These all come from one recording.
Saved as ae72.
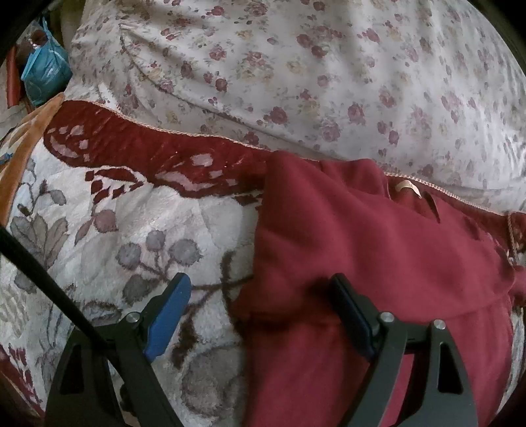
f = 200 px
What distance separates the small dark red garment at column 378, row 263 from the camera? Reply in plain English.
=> I'd say 11.7cm.
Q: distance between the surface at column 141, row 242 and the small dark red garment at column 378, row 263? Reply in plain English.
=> About 18.3cm.
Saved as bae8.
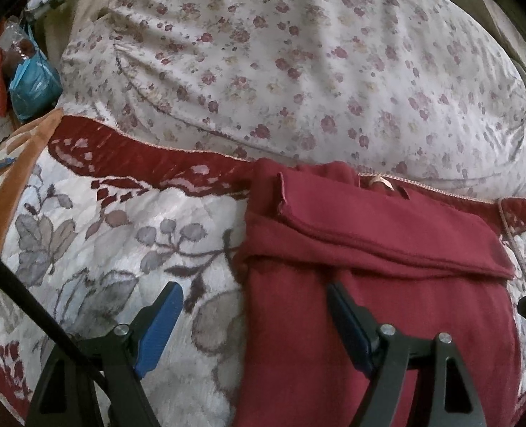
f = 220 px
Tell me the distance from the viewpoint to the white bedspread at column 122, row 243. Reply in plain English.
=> That's 19.2cm.
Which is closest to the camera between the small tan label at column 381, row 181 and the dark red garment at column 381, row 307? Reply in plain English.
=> The dark red garment is nearer.
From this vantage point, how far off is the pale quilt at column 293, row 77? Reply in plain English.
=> The depth is 31.5cm.
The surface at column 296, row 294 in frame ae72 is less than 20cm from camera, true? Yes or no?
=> Yes
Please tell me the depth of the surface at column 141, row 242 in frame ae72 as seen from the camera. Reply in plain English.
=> Maybe 14.9cm.
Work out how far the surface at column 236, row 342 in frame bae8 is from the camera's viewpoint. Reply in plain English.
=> The surface at column 236, row 342 in frame bae8 sits about 13.2cm away.
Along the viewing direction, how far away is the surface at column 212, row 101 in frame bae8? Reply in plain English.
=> Looks like 33.6cm.
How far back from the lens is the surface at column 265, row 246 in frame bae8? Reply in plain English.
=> The surface at column 265, row 246 in frame bae8 sits about 16.7cm away.
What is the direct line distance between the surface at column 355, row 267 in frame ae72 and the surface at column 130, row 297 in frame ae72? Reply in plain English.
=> It's about 16.3cm.
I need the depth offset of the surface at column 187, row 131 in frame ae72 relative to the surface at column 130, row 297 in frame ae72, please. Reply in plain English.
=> Close to 16.7cm.
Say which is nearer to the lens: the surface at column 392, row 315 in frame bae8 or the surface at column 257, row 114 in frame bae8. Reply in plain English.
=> Pretty sure it's the surface at column 392, row 315 in frame bae8.
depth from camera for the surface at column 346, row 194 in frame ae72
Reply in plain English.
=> Estimated at 15.0cm.
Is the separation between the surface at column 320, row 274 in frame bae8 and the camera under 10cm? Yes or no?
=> No
